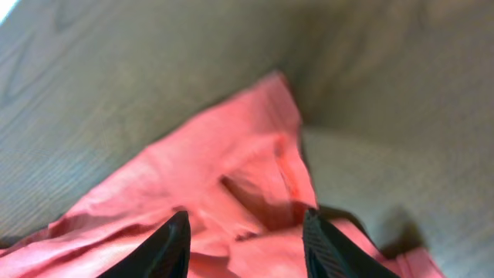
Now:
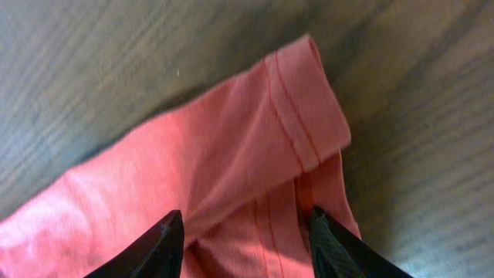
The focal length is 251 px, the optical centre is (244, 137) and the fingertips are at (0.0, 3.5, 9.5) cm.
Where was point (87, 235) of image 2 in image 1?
[159, 182]
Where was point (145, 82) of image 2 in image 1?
[194, 96]
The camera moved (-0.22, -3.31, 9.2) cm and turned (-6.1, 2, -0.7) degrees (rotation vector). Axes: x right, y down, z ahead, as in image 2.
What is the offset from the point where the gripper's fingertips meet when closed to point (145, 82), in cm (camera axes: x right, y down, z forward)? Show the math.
Match in image 1: (194, 96)
Lens distortion: small
With the camera's turn undone = (194, 96) rotated by (6.1, -2, 0.7) degrees = (184, 67)
Shift in x = 184 - 145 = 39 px
Pixels from centre = 184 - 244 = -60 px
Depth = (focal length * move right - pixels from centre * move ahead) / shift = (251 * (-0.22) - (-60) * 9.2) / 39 = (-55.22 - (-552)) / 39 = 496.78 / 39 = 12.7 cm
Right of the camera = (x - centre x) * depth / focal length = (145 - 244) * 12.7 / 251 = -5.0 cm
Down from the camera = (y - centre y) * depth / focal length = (82 - 137) * 12.7 / 251 = -2.8 cm
From the fingertips = (right, down, depth) - fingertips = (-5.0, -2.8, 12.7) - (0.0, 3.5, 9.5) = (-5.0, -6.3, 3.2) cm
Between the fingers? no
